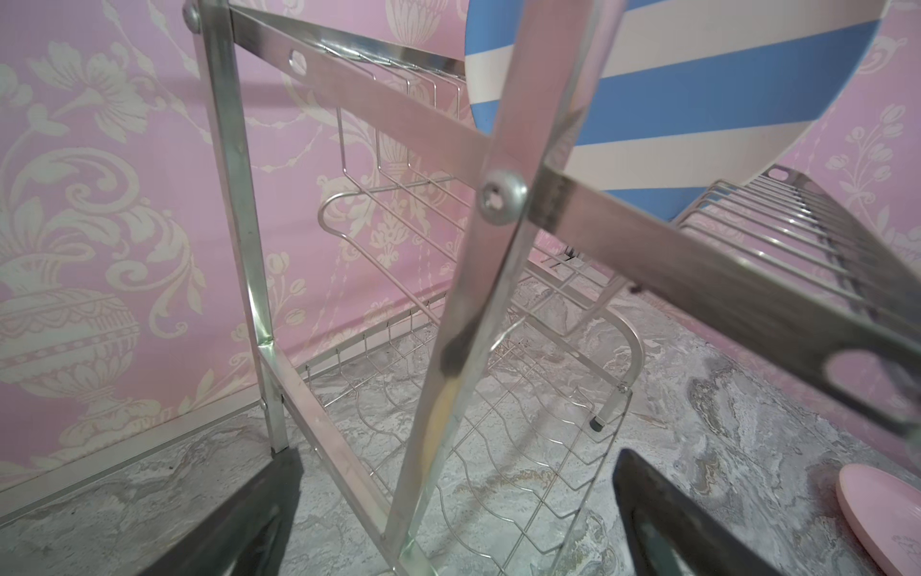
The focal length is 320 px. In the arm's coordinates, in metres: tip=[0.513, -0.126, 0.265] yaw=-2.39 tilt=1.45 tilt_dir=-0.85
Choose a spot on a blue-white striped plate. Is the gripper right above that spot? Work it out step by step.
Blue-white striped plate: pixel (721, 77)
Where the gripper would land: below the picture
Offset right in the picture: about 0.117 m
Offset up in the picture: about 0.141 m
Picture right, in the arm's axes = (cos(yaw), sin(yaw)) = (cos(-2.39), sin(-2.39)) = (-0.731, -0.683)
Picture up, in the arm's axes = (-sin(yaw), cos(yaw)) = (0.683, -0.731)
Move = offset right * picture right + offset up * picture up = 0.117 * (-0.731, -0.683) + 0.141 * (0.683, -0.731) = (0.011, -0.183) m
New position = tip + move = (0.513, -0.126) + (0.011, -0.183) = (0.524, -0.309) m
Distance to move = sqrt(0.011^2 + (-0.183)^2) = 0.183 m
Lined up (within 0.02 m)? 0.183 >= 0.02, so no
